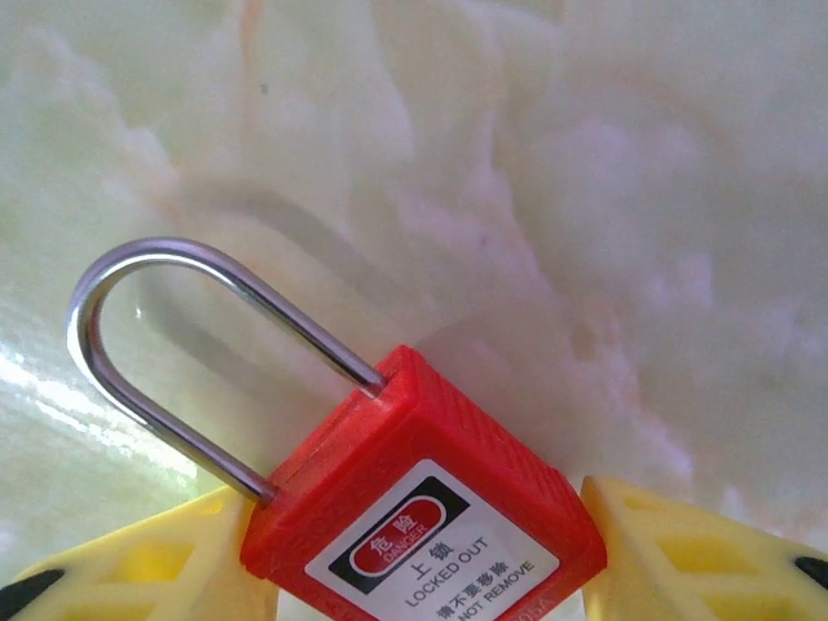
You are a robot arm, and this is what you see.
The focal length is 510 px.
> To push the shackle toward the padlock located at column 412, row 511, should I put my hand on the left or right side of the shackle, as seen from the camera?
left
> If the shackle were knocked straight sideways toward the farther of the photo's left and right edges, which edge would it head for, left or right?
right
